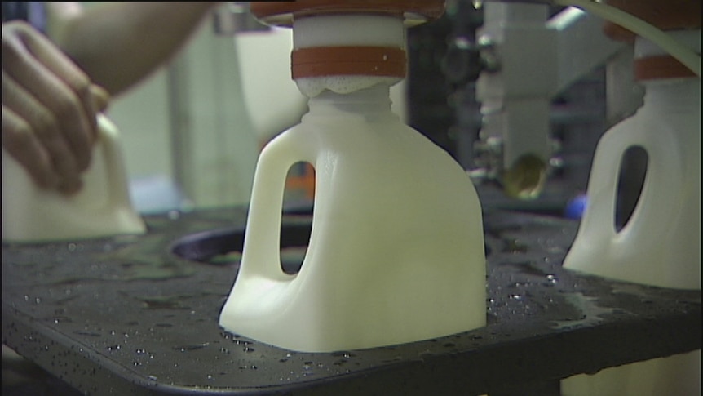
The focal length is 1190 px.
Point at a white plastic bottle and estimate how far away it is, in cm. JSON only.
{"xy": [361, 220], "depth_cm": 58.0}
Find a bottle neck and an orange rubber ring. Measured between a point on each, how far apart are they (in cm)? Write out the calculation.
Bottle neck: pixel (353, 101), depth ≈ 60.0 cm
Orange rubber ring: pixel (348, 61), depth ≈ 57.8 cm
Gap across the image ≈ 1.8 cm
Depth gap = 60.0 − 57.8 = 2.2 cm
Distance = √(gap across the image² + depth gap²) = √(1.8² + 2.2²) = 2.8 cm
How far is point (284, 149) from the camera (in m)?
0.61
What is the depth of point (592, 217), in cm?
75.8
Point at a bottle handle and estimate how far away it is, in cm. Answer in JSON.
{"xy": [271, 204], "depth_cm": 62.0}
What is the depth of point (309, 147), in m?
0.60
